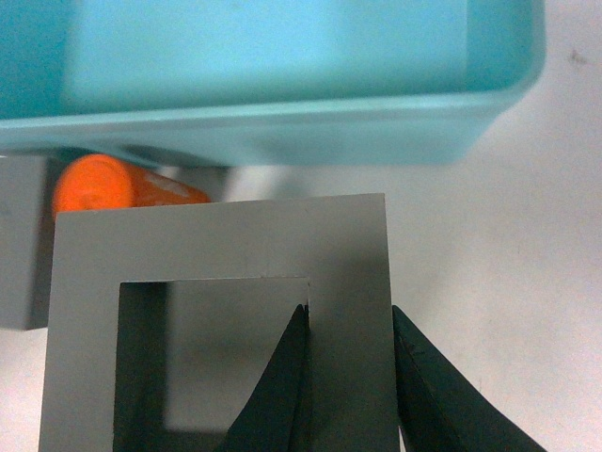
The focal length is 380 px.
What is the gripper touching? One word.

Block

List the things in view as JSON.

["grey block with square recess", "black gripper fingers", "teal bin", "orange rounded object", "grey object at left edge", "pale surface"]

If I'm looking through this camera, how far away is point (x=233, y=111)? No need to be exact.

About 14 cm

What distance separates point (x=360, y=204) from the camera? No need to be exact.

About 9 cm

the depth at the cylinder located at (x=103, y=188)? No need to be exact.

About 18 cm

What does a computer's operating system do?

It manages the computer's hardware and lets other programs run.

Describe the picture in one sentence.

Black gripper fingers straddle one wall of a grey block with a square recess, with an orange rounded object, another grey object and a teal bin behind it on a pale surface.

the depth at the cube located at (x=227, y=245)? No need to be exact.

About 10 cm

